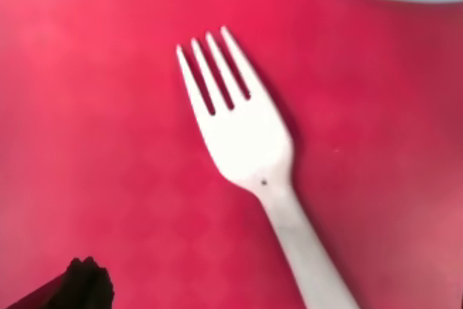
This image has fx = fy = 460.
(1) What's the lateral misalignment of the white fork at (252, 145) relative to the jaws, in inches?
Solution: About 0.4 inches to the left.
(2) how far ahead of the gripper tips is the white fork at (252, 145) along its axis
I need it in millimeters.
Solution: About 68 millimeters, forward only.
